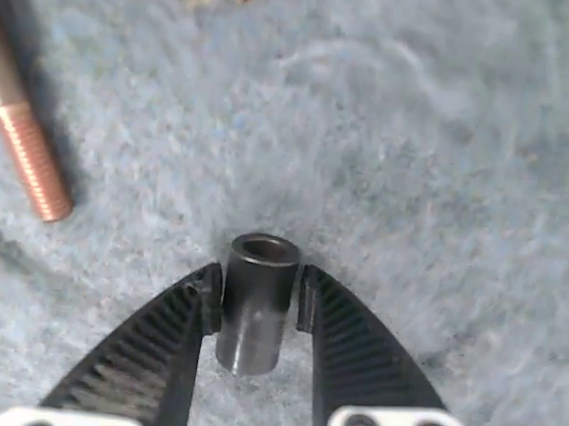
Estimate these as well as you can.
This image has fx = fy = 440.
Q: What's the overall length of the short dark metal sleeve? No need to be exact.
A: Somewhere around 0.04 metres.
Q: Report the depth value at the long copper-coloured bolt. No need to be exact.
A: 0.10 metres or so.
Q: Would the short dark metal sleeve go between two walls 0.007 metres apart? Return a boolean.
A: false
